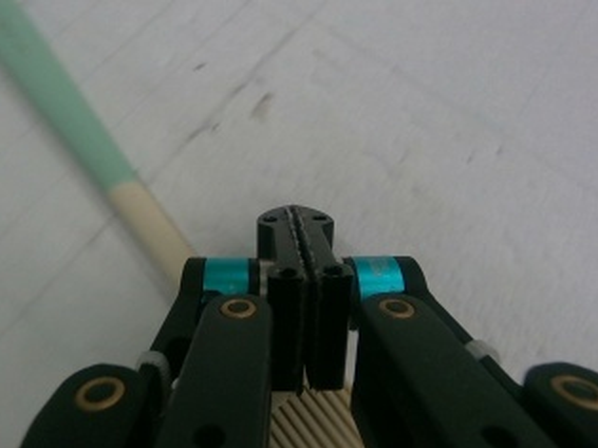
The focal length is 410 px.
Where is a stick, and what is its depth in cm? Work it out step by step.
Position in the image: (46, 80)
Edge pixels: (64, 143), (98, 116)
Apparent size = √((98 − 64)² + (143 − 116)²) = 43 px
Actual size ≈ 1.3 cm
Distance = focal length × actual size ÷ apparent size = 410 × 1.3 ÷ 43 = 12.4 cm
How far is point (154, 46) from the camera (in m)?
0.135
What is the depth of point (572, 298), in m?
0.113
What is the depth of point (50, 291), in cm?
10.8
